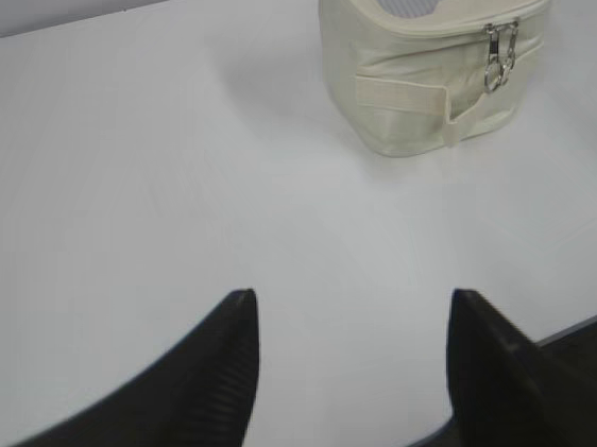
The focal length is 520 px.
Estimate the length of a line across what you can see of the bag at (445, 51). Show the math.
Actual span ≈ 18.3 cm
Opposite edges: (322, 51), (538, 51)
Span in pixels = 538 - 322 = 216 px
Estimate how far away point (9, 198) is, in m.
0.45
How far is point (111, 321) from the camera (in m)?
0.38
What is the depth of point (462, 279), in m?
0.39
